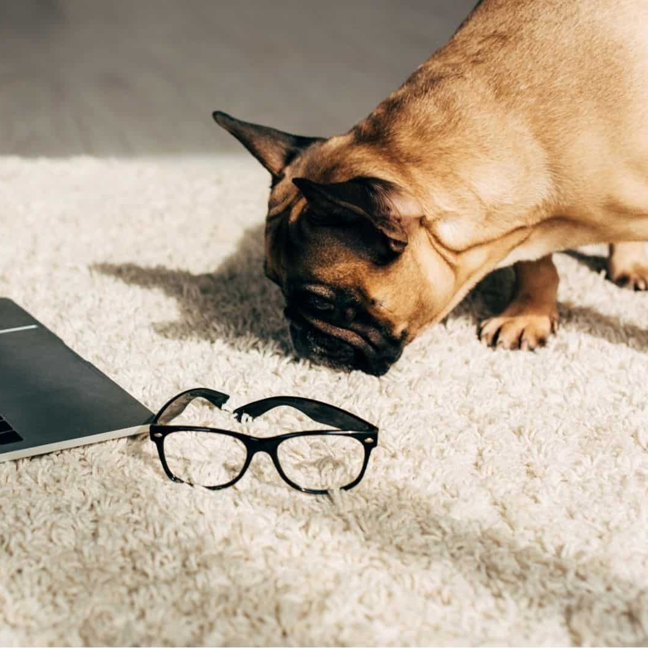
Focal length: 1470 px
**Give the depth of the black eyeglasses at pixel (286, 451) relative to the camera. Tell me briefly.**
Estimated at 0.955 metres.

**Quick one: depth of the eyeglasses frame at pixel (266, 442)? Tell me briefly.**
Its depth is about 0.911 metres.

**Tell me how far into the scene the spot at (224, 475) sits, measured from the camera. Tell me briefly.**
Maybe 0.929 metres.

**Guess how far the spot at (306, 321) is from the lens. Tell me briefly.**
Somewhere near 1.073 metres.

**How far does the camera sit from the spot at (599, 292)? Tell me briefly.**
It's 1.252 metres away.

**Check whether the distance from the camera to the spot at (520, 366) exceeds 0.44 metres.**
yes

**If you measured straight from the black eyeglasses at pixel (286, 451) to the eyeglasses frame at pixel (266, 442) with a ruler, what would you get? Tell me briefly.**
That's roughly 0.047 metres.

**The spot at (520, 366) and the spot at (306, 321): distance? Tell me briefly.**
0.167 metres or so.

